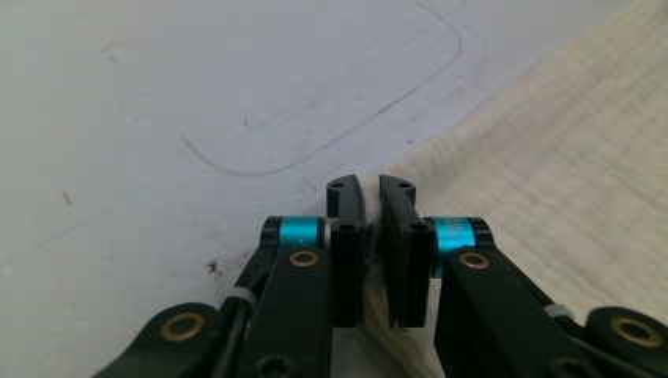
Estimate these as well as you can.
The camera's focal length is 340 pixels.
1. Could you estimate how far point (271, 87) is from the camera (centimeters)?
14.8 centimeters
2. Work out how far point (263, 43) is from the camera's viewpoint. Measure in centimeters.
16.4 centimeters
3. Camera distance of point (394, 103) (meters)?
0.148 meters
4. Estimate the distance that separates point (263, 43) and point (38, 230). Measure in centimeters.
11.7 centimeters
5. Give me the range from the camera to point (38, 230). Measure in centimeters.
10.9 centimeters
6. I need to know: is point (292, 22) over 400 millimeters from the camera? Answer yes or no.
no
